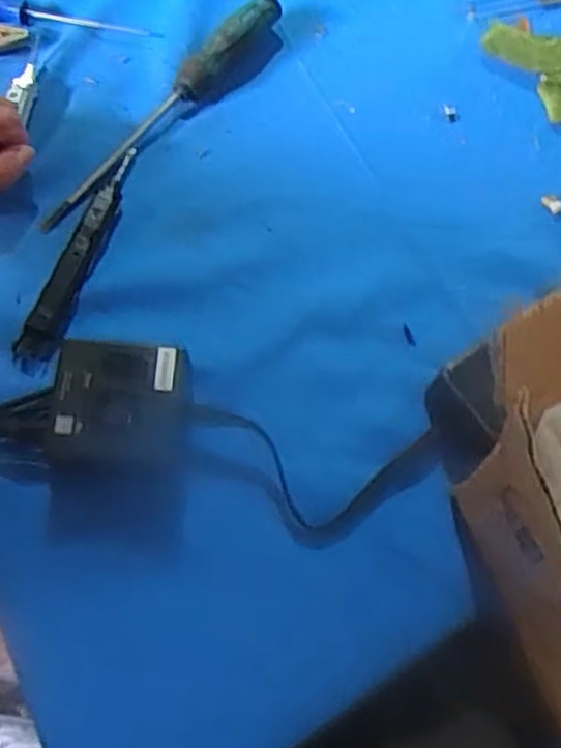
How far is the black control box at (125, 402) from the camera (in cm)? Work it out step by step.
Edge pixels: (50, 402), (188, 402)
Actual size ≈ 8.3 cm
Size in pixels = 188 - 50 = 138 px
Focal length ≈ 800 px
Distance from the camera = focal length × actual size / size in pixels = 800 × 8.3 / 138 = 48.1 cm
